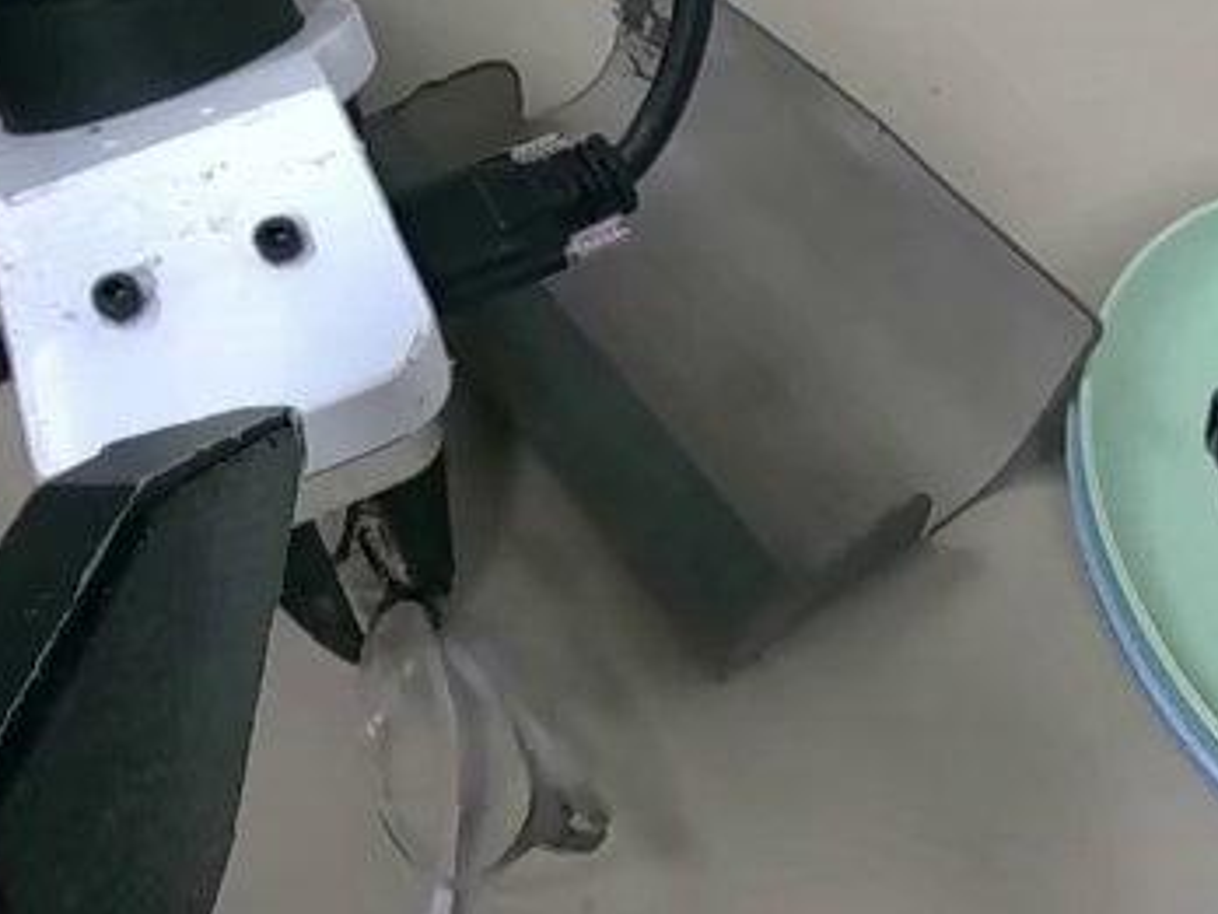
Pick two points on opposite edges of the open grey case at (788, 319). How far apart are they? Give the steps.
Actual span ≈ 10.4 cm
Endpoints: (604, 522), (926, 167)
Apparent span = √((926 − 604)² + (522 − 167)²) = 479 px
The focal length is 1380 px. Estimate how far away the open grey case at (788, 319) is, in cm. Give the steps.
Distance = focal length × actual span ÷ apparent span = 1380 × 10.4 ÷ 479 = 30.0 cm
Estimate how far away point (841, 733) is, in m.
0.263
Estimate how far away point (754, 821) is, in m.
0.252
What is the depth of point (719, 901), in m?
0.243
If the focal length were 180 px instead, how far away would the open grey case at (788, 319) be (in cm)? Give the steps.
Distance = focal length × actual span ÷ apparent span = 180 × 10.4 ÷ 479 = 3.9 cm
